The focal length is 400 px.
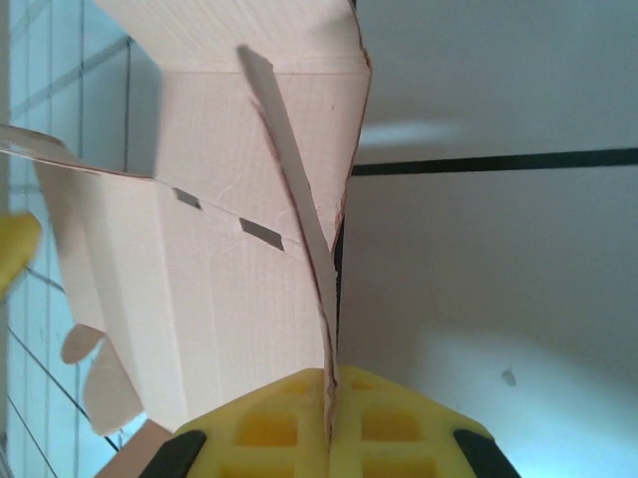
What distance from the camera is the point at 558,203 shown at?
0.098 meters

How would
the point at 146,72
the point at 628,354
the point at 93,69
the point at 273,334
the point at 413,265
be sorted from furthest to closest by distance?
the point at 93,69 → the point at 146,72 → the point at 273,334 → the point at 413,265 → the point at 628,354

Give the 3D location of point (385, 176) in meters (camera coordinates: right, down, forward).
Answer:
(0.022, -0.022, 0.133)

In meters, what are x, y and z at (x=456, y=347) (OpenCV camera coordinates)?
(0.041, 0.031, 0.117)

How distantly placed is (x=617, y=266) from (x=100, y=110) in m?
0.346

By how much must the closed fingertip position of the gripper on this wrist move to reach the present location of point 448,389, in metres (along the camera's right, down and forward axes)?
(0.037, 0.010, 0.026)

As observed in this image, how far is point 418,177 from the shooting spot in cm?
12.5

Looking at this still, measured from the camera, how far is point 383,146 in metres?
0.133

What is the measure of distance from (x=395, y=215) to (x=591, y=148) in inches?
2.21

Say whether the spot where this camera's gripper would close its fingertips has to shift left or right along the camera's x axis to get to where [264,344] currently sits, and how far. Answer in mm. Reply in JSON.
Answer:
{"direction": "left", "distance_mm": 24}

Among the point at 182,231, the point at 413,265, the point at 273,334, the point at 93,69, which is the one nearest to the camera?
the point at 413,265

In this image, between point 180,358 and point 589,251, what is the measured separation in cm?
18.5

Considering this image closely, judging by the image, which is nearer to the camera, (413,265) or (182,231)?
(413,265)

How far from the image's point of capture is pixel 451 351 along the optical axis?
11.8cm

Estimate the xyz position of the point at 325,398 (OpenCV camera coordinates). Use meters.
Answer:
(0.001, 0.029, 0.073)

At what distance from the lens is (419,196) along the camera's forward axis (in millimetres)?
124

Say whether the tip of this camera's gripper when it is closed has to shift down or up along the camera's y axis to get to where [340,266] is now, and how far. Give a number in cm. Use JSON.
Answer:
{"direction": "up", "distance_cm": 2.6}

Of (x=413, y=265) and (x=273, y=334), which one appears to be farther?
(x=273, y=334)

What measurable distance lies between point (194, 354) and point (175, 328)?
0.060 ft

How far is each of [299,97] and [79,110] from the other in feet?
0.996

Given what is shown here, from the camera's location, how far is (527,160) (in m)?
0.103

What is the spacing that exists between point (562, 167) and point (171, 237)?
16.0 centimetres

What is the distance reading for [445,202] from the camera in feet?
0.390

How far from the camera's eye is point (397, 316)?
130 mm

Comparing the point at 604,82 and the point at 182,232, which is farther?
the point at 182,232

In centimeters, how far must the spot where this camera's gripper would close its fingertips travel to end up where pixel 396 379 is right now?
4.6

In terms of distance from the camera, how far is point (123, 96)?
0.918 ft
